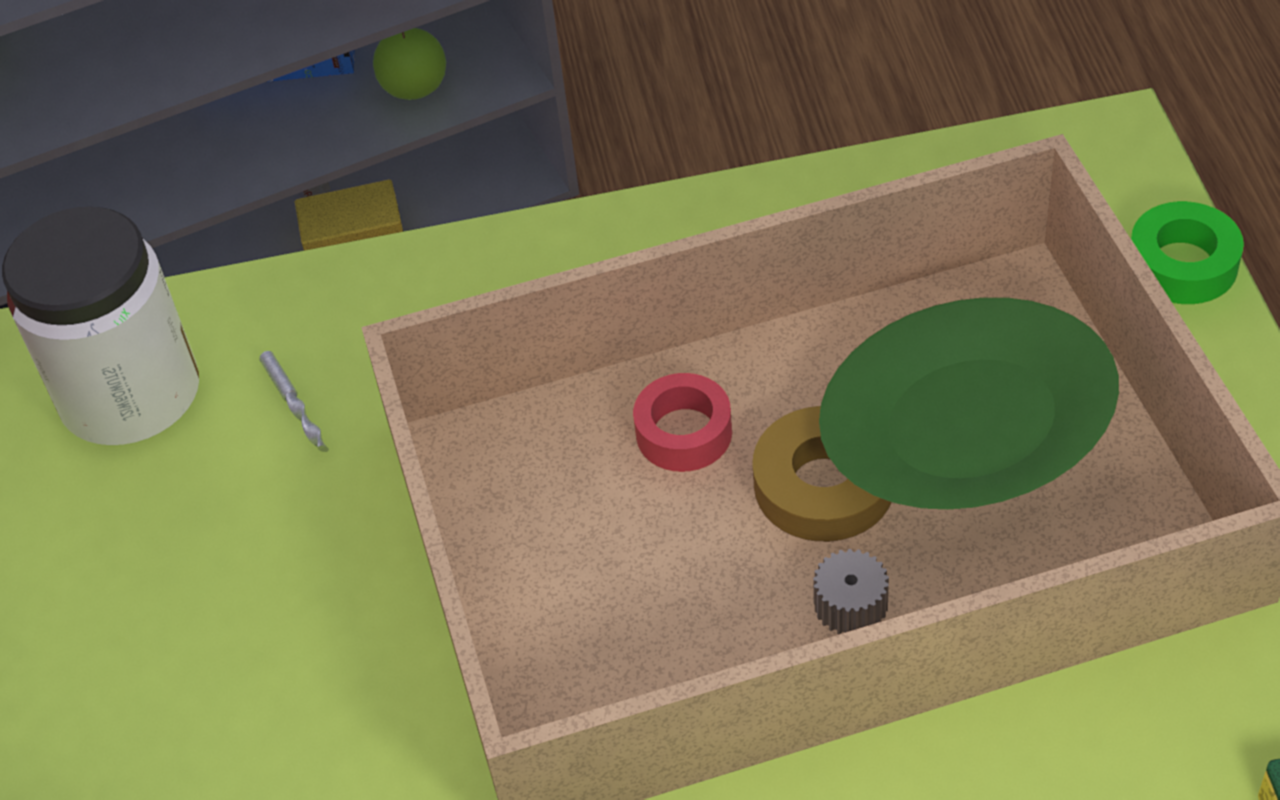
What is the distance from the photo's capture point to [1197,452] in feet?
3.298

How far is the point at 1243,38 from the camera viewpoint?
2.296 m

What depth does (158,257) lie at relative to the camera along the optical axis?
7.204ft

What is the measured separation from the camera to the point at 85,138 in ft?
6.188

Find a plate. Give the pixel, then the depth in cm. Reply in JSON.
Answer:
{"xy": [969, 403], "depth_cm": 102.9}

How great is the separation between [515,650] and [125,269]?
0.890 ft

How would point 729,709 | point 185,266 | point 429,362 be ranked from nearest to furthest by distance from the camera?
point 729,709 → point 429,362 → point 185,266

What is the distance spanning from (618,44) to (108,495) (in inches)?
54.95

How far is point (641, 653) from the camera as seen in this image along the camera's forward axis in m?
0.987

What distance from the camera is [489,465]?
106.6cm

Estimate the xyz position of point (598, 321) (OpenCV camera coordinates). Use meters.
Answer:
(-0.022, -0.041, 1.074)

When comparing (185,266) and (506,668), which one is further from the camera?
(185,266)

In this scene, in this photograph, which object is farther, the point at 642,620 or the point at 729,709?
the point at 642,620

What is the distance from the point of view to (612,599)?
1008 mm

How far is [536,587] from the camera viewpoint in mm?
1016

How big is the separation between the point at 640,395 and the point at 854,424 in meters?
0.113

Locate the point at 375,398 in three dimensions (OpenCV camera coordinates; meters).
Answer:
(-0.142, -0.001, 1.105)

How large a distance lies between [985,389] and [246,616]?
38.5cm
